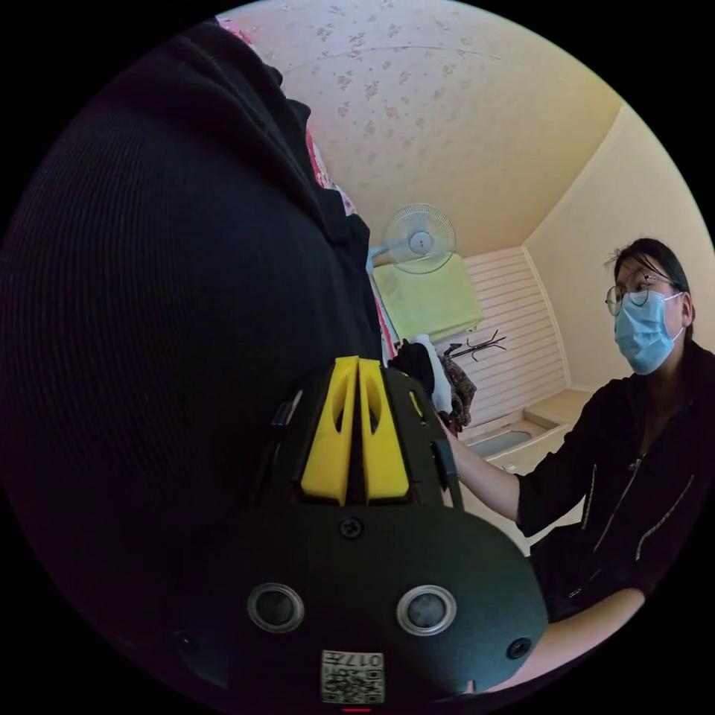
Is it more than 1.7 m from the camera to the spot at pixel <413, 278>? Write 1 for yes and 0 for no.
Answer: 1
Is it more than 4 m from the camera to the spot at pixel <500, 286>? Write 1 for yes and 0 for no.
Answer: 0
Is it more than 6 m from the camera to the spot at pixel <545, 348>? Write 1 for yes and 0 for no.
Answer: 0
